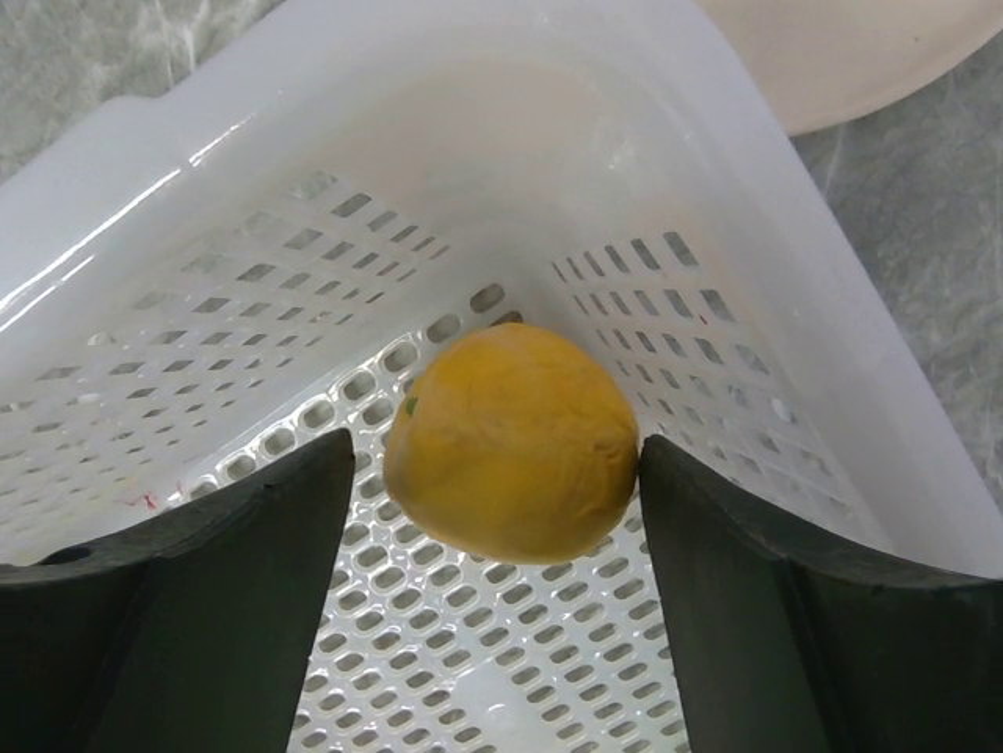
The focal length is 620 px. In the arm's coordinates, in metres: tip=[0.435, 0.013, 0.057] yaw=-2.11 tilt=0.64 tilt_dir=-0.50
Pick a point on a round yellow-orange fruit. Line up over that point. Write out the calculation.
Round yellow-orange fruit: pixel (511, 438)
Spot straight below the gripper: (491, 449)
Error right in the image ≈ 0.007 m
Error up in the image ≈ 0.010 m
Image right, in the arm's axes = (cos(yaw), sin(yaw)) = (cos(-2.11), sin(-2.11)) = (-0.513, -0.858)
Image up, in the arm's axes = (-sin(yaw), cos(yaw)) = (0.858, -0.513)
Move = error right × image right + error up × image up = 0.007 × (-0.513, -0.858) + 0.010 × (0.858, -0.513) = (0.005, -0.011) m
Target = tip + move = (0.435, 0.013) + (0.005, -0.011) = (0.440, 0.002) m
Length of the move = √(0.005² + (-0.011)²) = 0.012 m
Already lined up (within 0.02 m)? 0.012 < 0.02, so yes
